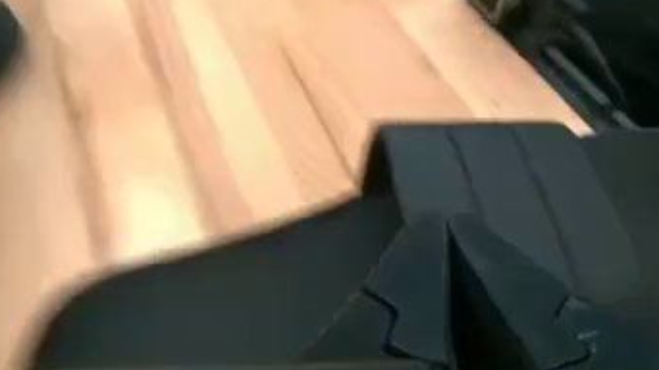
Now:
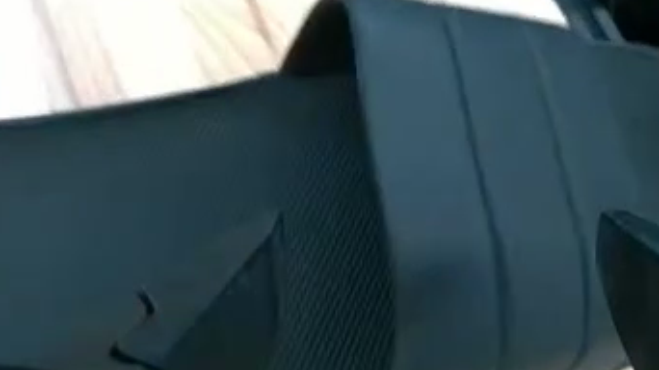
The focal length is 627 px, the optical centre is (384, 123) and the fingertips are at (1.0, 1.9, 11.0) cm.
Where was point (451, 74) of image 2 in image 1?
[457, 165]
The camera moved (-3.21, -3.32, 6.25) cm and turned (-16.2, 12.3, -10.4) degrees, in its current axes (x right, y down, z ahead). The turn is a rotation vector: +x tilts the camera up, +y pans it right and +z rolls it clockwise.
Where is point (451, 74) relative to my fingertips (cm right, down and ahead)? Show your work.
Match in image 1: (457, 165)
Lens distortion: small
Without the rotation = (457, 165) rotated by (16.2, -12.3, 10.4) degrees = (329, -14)
Parallax in x = 329 − 451 = -122 px
Pixels from centre = 329 − 384 = -55 px
Depth = (focal length × move right − pixels from centre × move ahead) ÷ parallax = (627 × (-3.21) − (-55) × 6.25) ÷ (-122) = (-2012.67 − (-343.75)) ÷ (-122) = -1668.92 ÷ (-122) = 13.7 cm
Right of the camera = (x − centre x) × depth ÷ focal length = (451 − 384) × 13.7 ÷ 627 = 1.5 cm
Down from the camera = (y − centre y) × depth ÷ focal length = (74 − 123) × 13.7 ÷ 627 = -1.1 cm
From the fingertips = (right, down, depth) − fingertips = (1.5, -1.1, 13.7) − (1.0, 1.9, 11.0) = (0.5, -3.0, 2.7) cm
Between the fingers? no
